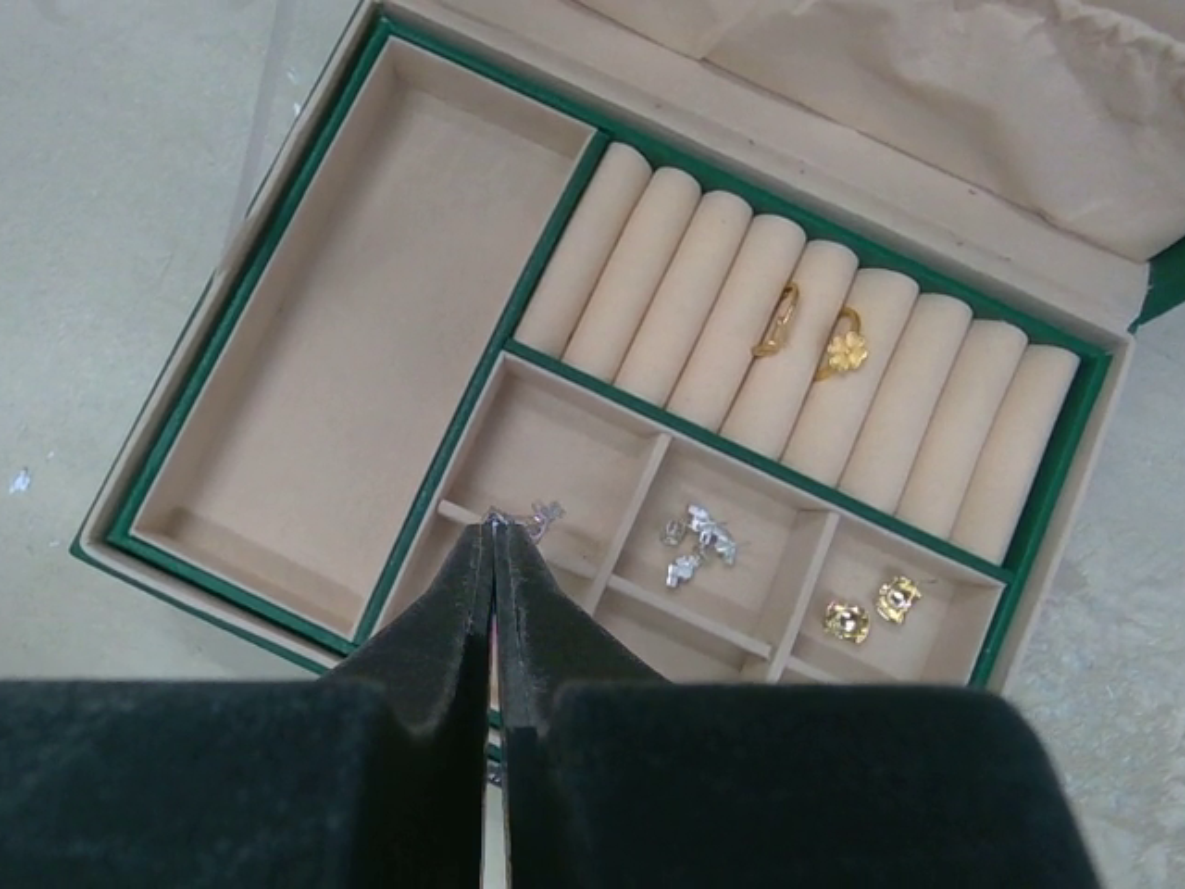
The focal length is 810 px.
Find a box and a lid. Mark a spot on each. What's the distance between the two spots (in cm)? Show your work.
Box: at (352, 417), depth: about 21.9 cm
Lid: at (969, 152), depth: about 20.5 cm
Difference in the image plane: about 17.5 cm
Depth difference = 21.9 - 20.5 = 1.4 cm
Total distance = sqrt(difference in the image plane^2 + depth difference^2) = sqrt(17.5^2 + 1.4^2) = 17.6 cm
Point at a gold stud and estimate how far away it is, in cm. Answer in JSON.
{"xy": [898, 597], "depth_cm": 21.6}
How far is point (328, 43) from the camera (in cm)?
27.5
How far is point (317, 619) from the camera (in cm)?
19.8
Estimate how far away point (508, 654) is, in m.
0.09
